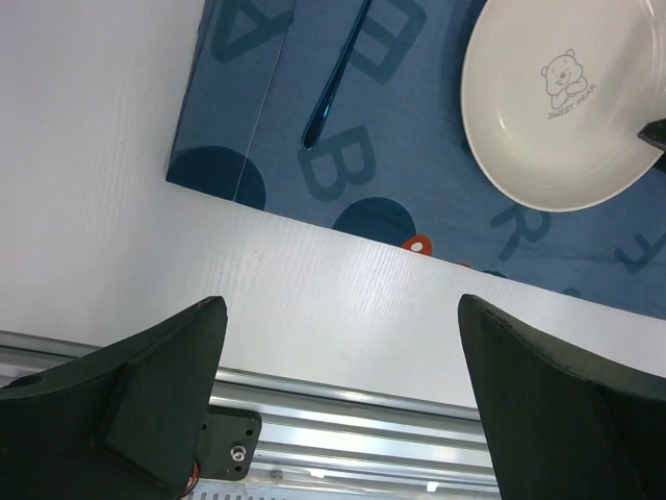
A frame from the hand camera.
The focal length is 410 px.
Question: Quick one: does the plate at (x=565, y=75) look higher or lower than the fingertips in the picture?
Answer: higher

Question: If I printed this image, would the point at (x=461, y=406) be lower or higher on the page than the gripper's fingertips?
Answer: lower

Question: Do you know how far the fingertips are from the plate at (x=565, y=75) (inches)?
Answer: about 11.4 inches

